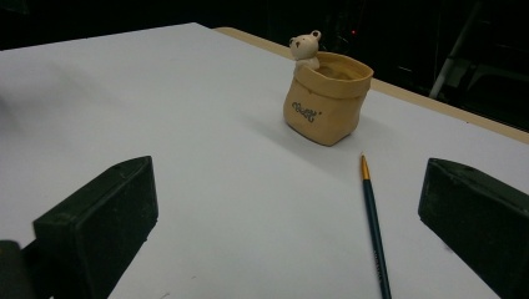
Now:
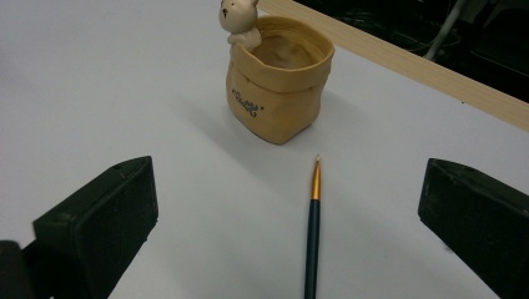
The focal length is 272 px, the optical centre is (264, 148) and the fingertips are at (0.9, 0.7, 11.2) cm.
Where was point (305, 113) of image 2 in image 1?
[350, 120]
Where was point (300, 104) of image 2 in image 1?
[348, 110]
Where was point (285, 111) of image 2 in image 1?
[337, 115]
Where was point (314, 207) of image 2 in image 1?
[367, 185]
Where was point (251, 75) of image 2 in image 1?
[314, 86]
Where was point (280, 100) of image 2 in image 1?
[335, 105]
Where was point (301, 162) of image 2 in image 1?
[347, 158]
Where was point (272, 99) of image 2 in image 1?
[330, 104]
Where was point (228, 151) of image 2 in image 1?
[290, 150]
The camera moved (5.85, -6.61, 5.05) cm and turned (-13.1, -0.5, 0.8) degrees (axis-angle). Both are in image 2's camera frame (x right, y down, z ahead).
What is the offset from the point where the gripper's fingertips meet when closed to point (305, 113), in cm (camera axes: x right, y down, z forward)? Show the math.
In image 1: (350, 120)
Lens distortion: small
Without the rotation = (350, 120) rotated by (13.1, 0.5, -0.8) degrees = (356, 53)
Disparity in y = 53 − 113 = -60 px
Pixels from centre = 53 − 148 = -95 px
Depth = (focal length × move down − pixels from centre × move ahead) / disparity = (272 × (-6.61) − (-95) × 5.05) / (-60) = (-1797.92 − (-479.75)) / (-60) = -1318.17 / (-60) = 22.0 cm
Right of the camera = (x − centre x) × depth / focal length = (305 − 264) × 22.0 / 272 = 3.3 cm
Down from the camera = (y − centre y) × depth / focal length = (113 − 148) × 22.0 / 272 = -2.8 cm
Offset = (right, down, depth) − fingertips = (3.3, -2.8, 22.0) − (0.9, 0.7, 11.2) = (2.4, -3.5, 10.8) cm
Would closing now pinch that exact spot? no
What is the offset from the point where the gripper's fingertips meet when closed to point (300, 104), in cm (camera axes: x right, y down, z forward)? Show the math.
In image 1: (348, 110)
Lens distortion: small
Without the rotation = (348, 110) rotated by (13.1, 0.5, -0.8) degrees = (355, 42)
Disparity in y = 42 − 104 = -62 px
Pixels from centre = 42 − 148 = -106 px
Depth = (focal length × move down − pixels from centre × move ahead) / disparity = (272 × (-6.61) − (-106) × 5.05) / (-62) = (-1797.92 − (-535.3)) / (-62) = -1262.62 / (-62) = 20.4 cm
Right of the camera = (x − centre x) × depth / focal length = (300 − 264) × 20.4 / 272 = 2.7 cm
Down from the camera = (y − centre y) × depth / focal length = (104 − 148) × 20.4 / 272 = -3.3 cm
Offset = (right, down, depth) − fingertips = (2.7, -3.3, 20.4) − (0.9, 0.7, 11.2) = (1.8, -4.0, 9.2) cm
Would closing now pinch that exact spot? no
